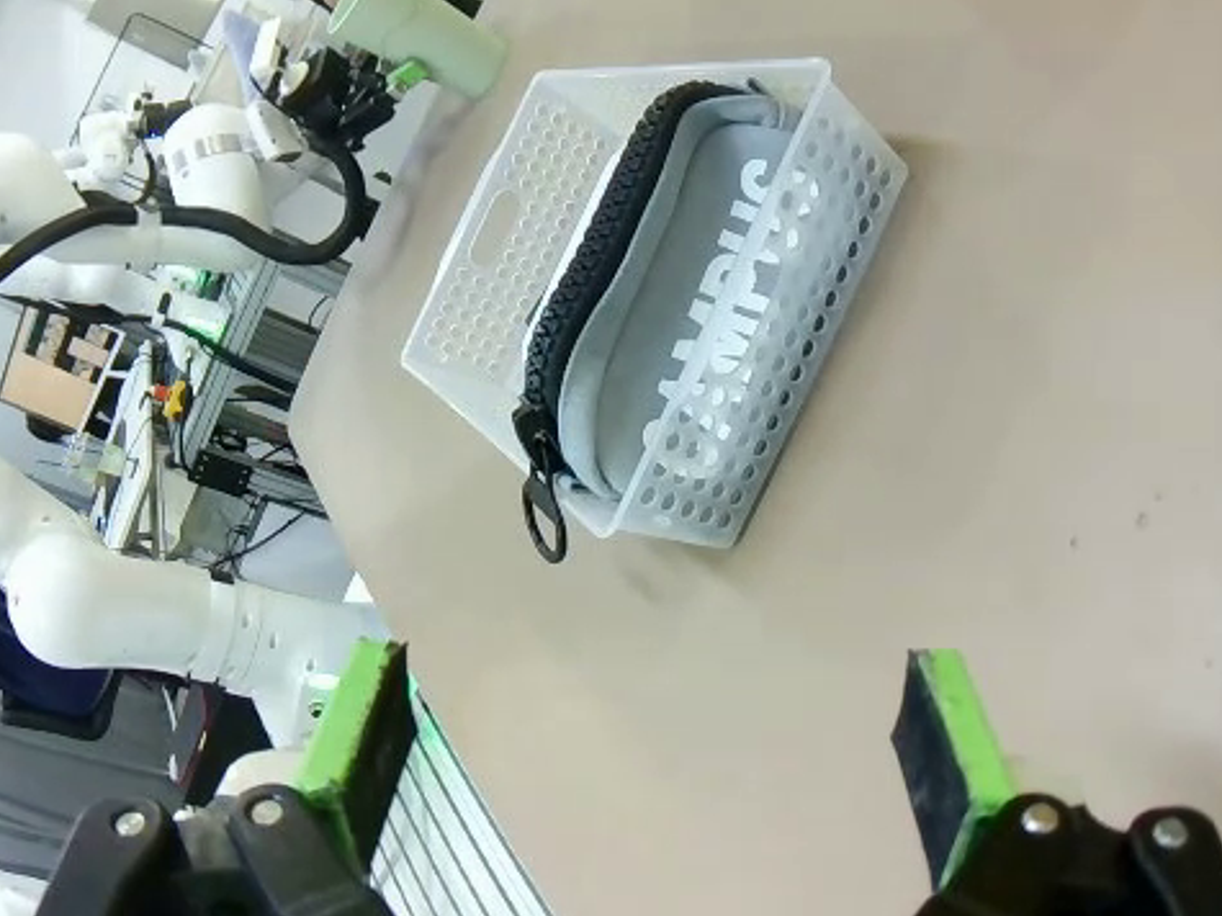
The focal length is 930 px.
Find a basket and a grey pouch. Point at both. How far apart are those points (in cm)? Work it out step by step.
Basket: pixel (806, 230), depth ~ 37.4 cm
Grey pouch: pixel (611, 328), depth ~ 39.2 cm
Gap in the image plane ~ 9.0 cm
Depth gap = 39.2 - 37.4 = 1.8 cm
Total distance = sqrt(gap in the image plane**2 + depth gap**2) = sqrt(9.0**2 + 1.8**2) = 9.2 cm
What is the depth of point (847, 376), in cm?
39.0
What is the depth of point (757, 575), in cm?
39.3
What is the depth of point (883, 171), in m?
0.389
